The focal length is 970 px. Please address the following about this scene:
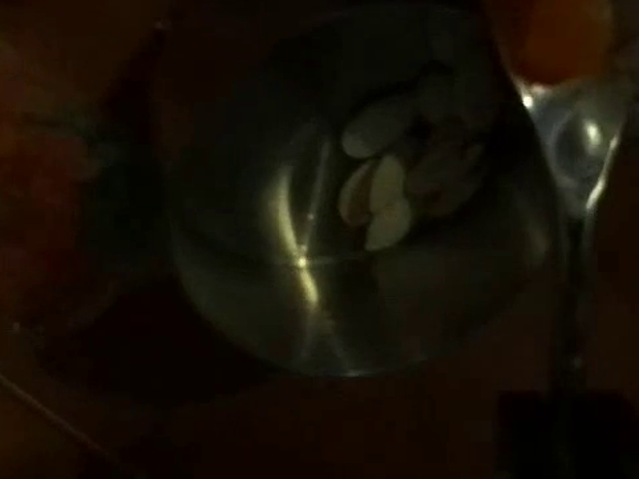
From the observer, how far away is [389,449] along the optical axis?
0.968ft

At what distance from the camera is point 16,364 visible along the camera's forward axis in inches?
9.84

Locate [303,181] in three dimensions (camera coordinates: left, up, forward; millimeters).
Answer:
(3, 13, 222)

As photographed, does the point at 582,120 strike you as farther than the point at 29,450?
No

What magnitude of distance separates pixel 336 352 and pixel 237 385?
0.07 m

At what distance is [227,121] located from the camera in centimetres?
18.9

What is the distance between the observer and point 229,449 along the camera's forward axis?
0.29 meters

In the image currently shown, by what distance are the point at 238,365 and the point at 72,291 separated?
56 mm

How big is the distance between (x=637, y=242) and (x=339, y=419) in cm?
9.9

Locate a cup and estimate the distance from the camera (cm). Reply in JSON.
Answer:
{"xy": [400, 304], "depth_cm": 22.0}

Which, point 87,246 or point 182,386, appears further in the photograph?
point 182,386

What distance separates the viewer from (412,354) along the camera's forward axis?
8.20 inches

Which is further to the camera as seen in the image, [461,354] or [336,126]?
[461,354]

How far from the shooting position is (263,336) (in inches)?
7.80

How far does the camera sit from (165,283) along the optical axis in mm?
246

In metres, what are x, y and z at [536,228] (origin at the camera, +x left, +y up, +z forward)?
(-0.048, 0.002, 0.214)

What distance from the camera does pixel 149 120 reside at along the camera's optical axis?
8.41 inches

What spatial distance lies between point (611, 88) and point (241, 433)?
0.18m
